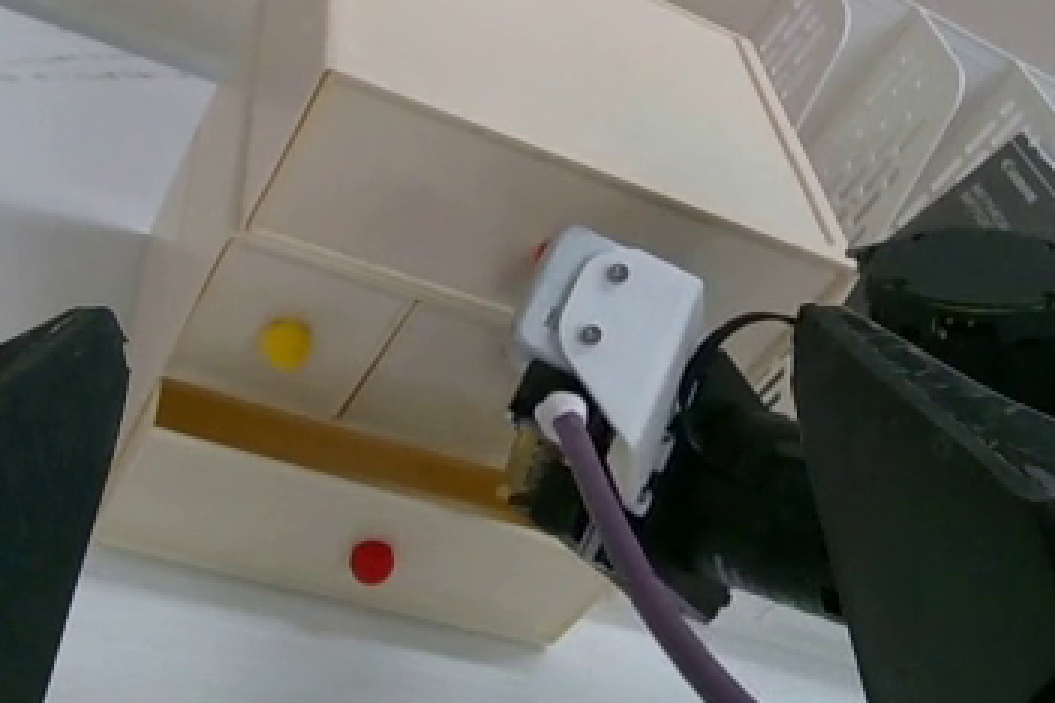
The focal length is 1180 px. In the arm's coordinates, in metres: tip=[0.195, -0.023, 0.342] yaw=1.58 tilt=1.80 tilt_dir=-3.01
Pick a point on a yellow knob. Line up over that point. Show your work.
Yellow knob: pixel (284, 337)
Where the gripper would land: below the picture
Error right in the picture ≈ 0.032 m
Error up in the picture ≈ 0.224 m
Picture right, in the arm's axes = (cos(yaw), sin(yaw)) = (cos(1.58), sin(1.58)) = (-0.009, 1.000)
Picture up, in the arm's axes = (-sin(yaw), cos(yaw)) = (-1.000, -0.009)
Move = error right × picture right + error up × picture up = 0.032 × (-0.009, 1.000) + 0.224 × (-1.000, -0.009) = (-0.224, 0.030) m
Goal = tip + move = (0.195, -0.023) + (-0.224, 0.030) = (-0.029, 0.007) m
Distance to move = √((-0.224)² + 0.030²) = 0.226 m
Lined up before the move (within 0.02 m)? 0.226 ≥ 0.02, so no
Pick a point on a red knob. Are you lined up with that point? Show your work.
Red knob: pixel (371, 560)
Where the gripper would land: below the picture
Error right in the picture ≈ 0.108 m
Error up in the picture ≈ 0.201 m
Picture right, in the arm's axes = (cos(yaw), sin(yaw)) = (cos(1.58), sin(1.58)) = (-0.009, 1.000)
Picture up, in the arm's axes = (-sin(yaw), cos(yaw)) = (-1.000, -0.009)
Move = error right × picture right + error up × picture up = 0.108 × (-0.009, 1.000) + 0.201 × (-1.000, -0.009) = (-0.202, 0.106) m
Goal = tip + move = (0.195, -0.023) + (-0.202, 0.106) = (-0.007, 0.083) m
Distance to move = √((-0.202)² + 0.106²) = 0.228 m
Lined up (within 0.02 m)? 0.228 ≥ 0.02, so no
